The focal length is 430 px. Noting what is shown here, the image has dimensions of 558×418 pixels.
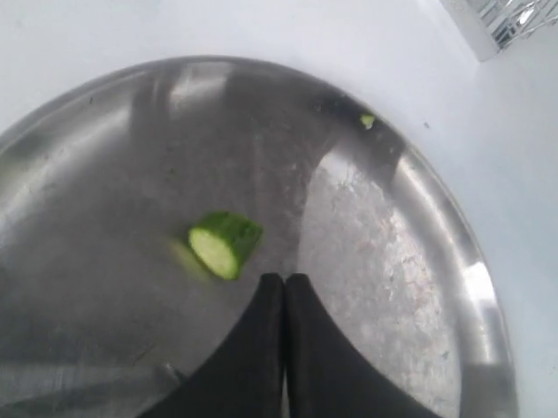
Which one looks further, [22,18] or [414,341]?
[414,341]

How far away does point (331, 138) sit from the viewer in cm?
21.5

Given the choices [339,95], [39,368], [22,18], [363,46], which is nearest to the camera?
[39,368]

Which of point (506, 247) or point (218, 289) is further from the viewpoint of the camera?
point (506, 247)

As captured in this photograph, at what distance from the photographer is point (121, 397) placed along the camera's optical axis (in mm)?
141

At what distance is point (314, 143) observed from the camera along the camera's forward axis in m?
0.21

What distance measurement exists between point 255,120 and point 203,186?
0.134 feet

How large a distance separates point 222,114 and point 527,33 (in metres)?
0.33

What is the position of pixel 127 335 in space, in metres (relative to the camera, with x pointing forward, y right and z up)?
(0.147, -0.050, -0.042)

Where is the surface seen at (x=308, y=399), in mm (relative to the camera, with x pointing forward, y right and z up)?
(65, 4, -28)

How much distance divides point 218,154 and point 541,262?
246 millimetres

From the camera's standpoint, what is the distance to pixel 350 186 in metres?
0.22

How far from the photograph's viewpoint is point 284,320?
3.63 inches

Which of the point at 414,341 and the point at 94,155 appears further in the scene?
the point at 414,341

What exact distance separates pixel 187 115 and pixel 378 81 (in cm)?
13.4

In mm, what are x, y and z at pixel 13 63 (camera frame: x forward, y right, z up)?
(150, -92, 50)

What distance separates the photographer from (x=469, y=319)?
0.24 m

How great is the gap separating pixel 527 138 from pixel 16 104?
1.123ft

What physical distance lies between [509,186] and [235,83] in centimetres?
22.1

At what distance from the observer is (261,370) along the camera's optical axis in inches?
2.89

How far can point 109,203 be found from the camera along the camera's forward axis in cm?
15.3

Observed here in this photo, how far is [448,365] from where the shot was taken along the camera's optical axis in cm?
22.4

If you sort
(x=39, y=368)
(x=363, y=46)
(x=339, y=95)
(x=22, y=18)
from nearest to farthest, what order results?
(x=39, y=368), (x=22, y=18), (x=339, y=95), (x=363, y=46)
